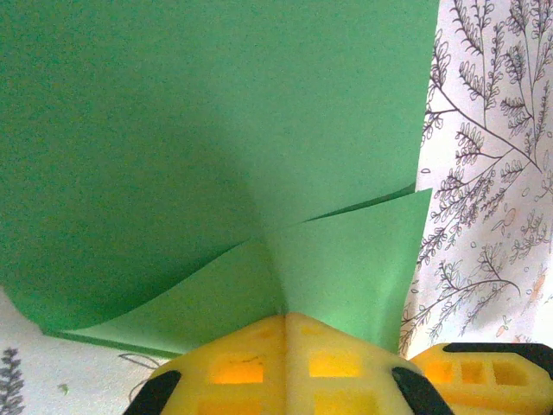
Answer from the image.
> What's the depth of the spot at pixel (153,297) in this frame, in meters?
Somewhere near 0.069 m.
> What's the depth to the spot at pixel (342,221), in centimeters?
Its depth is about 9.1 cm.
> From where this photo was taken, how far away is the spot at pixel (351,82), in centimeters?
Around 7.9 cm.
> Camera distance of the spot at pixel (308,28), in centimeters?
The camera is 6.8 cm from the spot at pixel (308,28).
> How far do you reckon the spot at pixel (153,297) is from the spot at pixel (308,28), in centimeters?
Straight line: 6.4 cm.
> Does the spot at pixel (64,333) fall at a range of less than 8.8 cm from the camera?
yes
